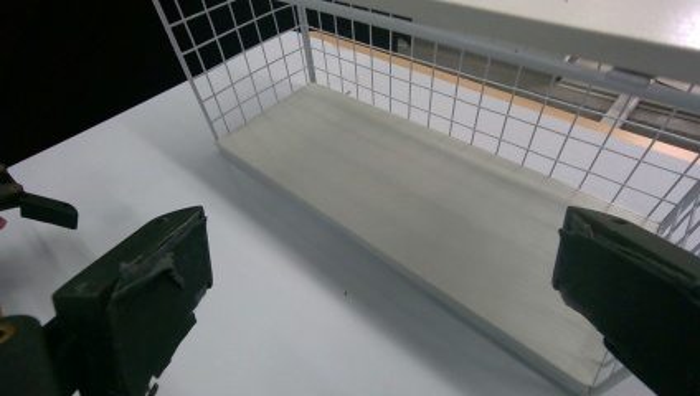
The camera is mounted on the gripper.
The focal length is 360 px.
From where the picture was taken, the spot at pixel (446, 373) is about nine inches away.
A straight line from the bottom board seen at (430, 215) to the spot at pixel (499, 17) would be eight inches long.
Of the bottom board seen at (430, 215) and the spot at pixel (499, 17), the one farther from the camera is the bottom board seen at (430, 215).
The spot at pixel (179, 152) is at a depth of sixteen inches.
The depth of the spot at pixel (35, 296) is twelve inches.
